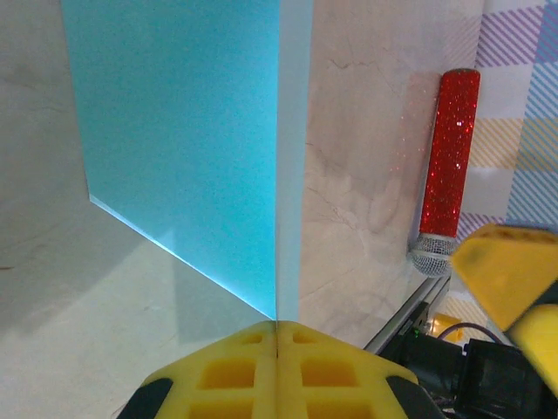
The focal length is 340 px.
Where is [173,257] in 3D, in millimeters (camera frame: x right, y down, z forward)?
(-38, 18, 130)

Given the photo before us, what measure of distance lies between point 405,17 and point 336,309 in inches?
9.49

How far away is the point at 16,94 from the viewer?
0.274 ft

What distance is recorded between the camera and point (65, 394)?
105 mm

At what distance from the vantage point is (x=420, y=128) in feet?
1.176

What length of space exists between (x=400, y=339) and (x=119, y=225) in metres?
0.389

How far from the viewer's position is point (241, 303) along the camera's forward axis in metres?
0.167

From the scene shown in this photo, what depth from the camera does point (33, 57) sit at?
0.085 m

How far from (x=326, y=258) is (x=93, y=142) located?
0.556ft

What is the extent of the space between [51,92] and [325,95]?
0.475ft

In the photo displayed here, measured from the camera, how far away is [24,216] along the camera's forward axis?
0.292ft

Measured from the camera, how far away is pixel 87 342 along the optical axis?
108mm

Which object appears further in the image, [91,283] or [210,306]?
[210,306]

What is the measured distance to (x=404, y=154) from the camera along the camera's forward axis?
0.329 m

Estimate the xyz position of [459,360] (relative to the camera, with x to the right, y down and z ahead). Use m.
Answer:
(0.206, 0.166, 0.377)

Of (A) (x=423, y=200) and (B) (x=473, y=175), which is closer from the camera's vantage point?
(A) (x=423, y=200)

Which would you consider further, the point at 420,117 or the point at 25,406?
the point at 420,117
